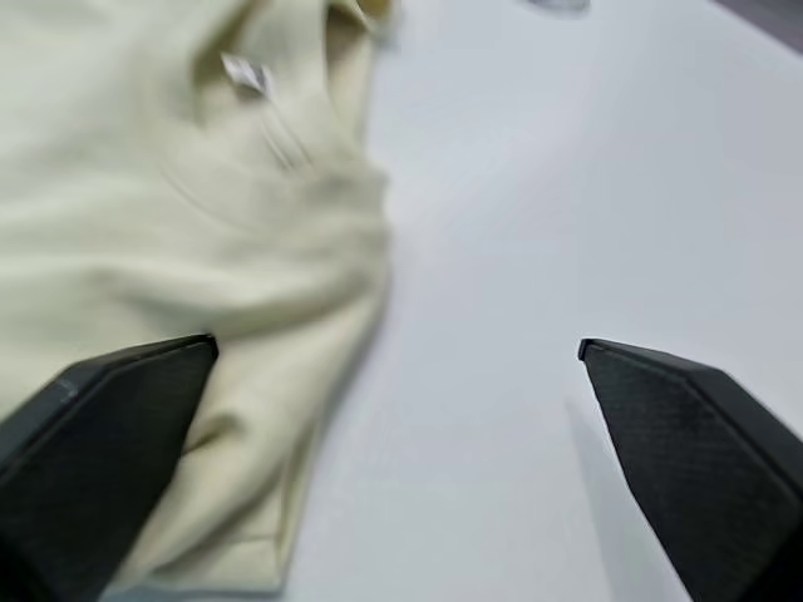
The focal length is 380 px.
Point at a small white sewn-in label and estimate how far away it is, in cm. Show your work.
Pixel: (246, 74)
Edge pixels: (224, 63), (272, 84)
Size in pixels = sqrt((272 - 224)^2 + (84 - 63)^2) = 52 px
Real size: about 1.8 cm
Depth = focal length * real size / size in pixels = 380 * 1.8 / 52 = 13.2 cm
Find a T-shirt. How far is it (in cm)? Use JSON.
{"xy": [191, 188], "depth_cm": 10.7}
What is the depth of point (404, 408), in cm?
10.4
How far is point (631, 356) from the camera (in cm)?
8.0
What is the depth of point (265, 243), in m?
0.103
